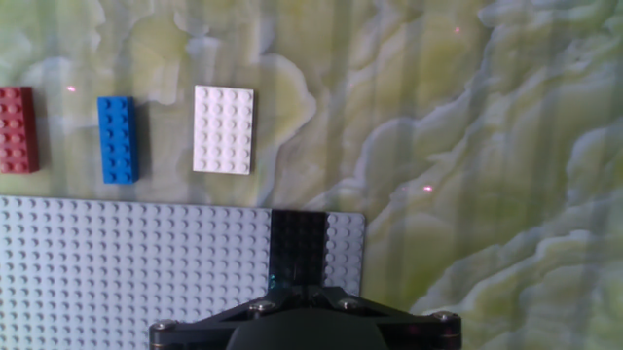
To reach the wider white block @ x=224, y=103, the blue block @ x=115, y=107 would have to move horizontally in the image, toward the right.
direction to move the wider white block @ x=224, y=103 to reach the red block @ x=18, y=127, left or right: left
